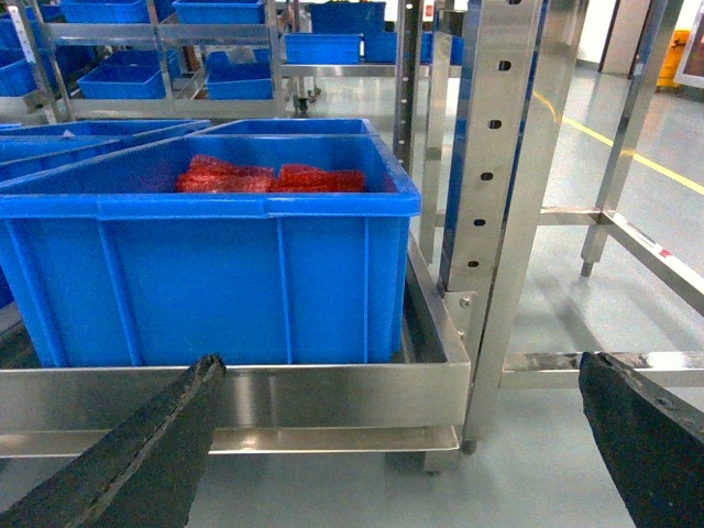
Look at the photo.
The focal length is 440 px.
Question: Current distance from fingertips to the blue bin at [209, 253]? A rough figure will do.
Answer: 275 mm

